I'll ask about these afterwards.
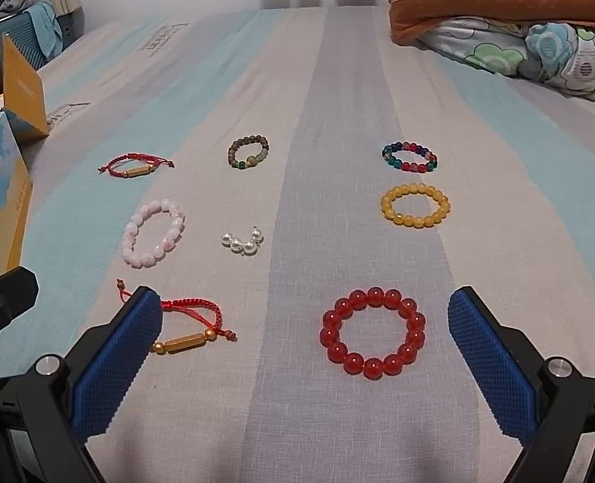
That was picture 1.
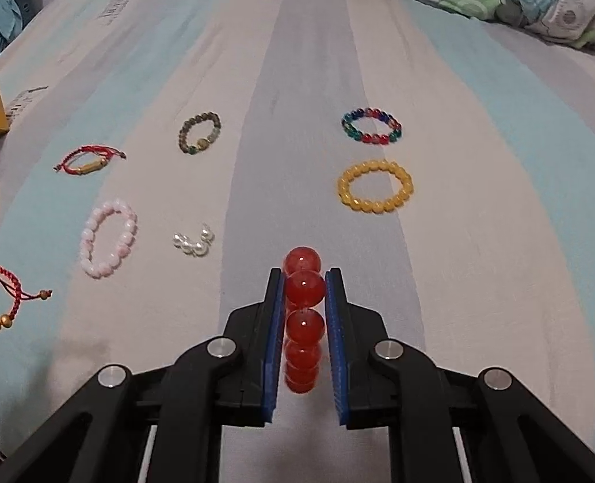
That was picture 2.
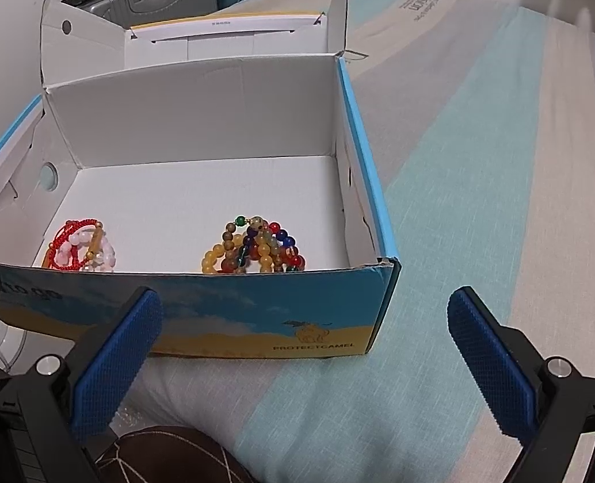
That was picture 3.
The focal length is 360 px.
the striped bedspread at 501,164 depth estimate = 14.4 inches
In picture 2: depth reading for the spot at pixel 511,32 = 21.7 inches
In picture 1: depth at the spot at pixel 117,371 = 3.2 inches
